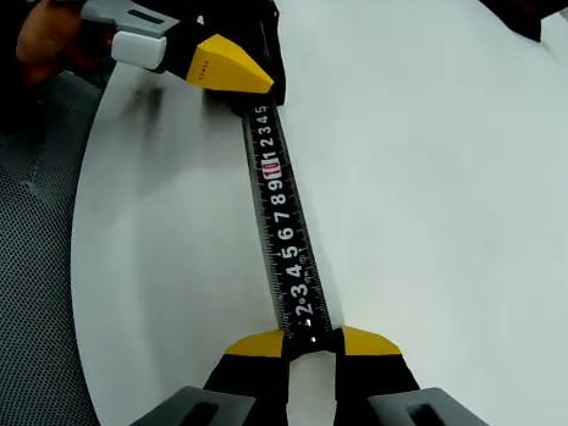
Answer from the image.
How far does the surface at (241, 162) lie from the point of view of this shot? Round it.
16 cm

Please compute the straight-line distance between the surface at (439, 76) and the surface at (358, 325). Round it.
20 cm

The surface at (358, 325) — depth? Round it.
12 cm

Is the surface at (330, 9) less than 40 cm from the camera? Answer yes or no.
yes

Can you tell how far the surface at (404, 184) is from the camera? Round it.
14 cm

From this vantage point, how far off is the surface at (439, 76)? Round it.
17 cm

